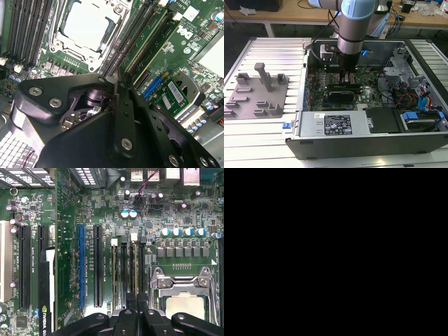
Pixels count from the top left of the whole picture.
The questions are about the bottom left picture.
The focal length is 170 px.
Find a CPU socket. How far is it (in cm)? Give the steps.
Position in the image: (183, 299)
Endpoints: (150, 296), (215, 295)
Apparent size = √((215 - 150)² + (296 - 295)²) = 65 px
True size ≈ 7.4 cm
Distance = focal length · true size / apparent size = 170 · 7.4 / 65 = 19.4 cm
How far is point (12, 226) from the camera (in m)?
0.19
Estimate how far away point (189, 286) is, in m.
0.19
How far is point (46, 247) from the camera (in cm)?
18.7
